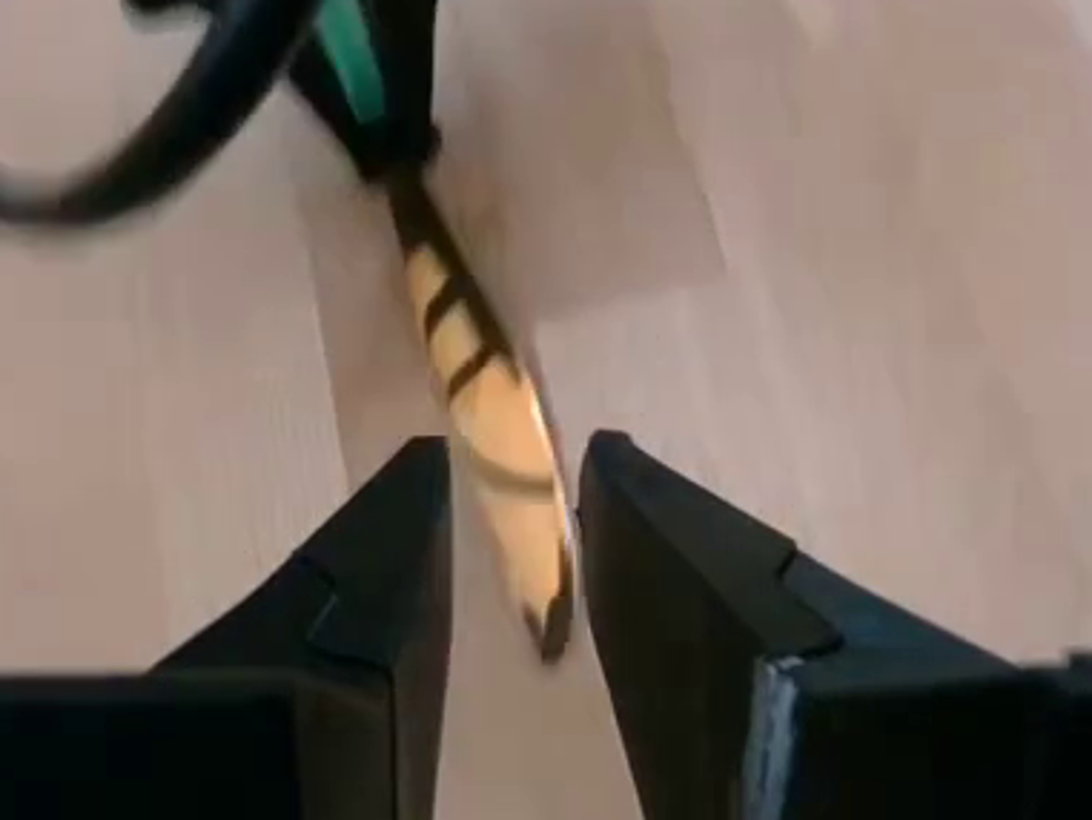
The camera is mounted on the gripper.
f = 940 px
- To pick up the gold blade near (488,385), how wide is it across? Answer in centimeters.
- Maybe 1.9 centimeters.
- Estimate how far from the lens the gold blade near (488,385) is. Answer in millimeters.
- Maybe 210 millimeters.
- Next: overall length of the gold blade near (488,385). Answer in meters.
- Roughly 0.112 meters at its longest.
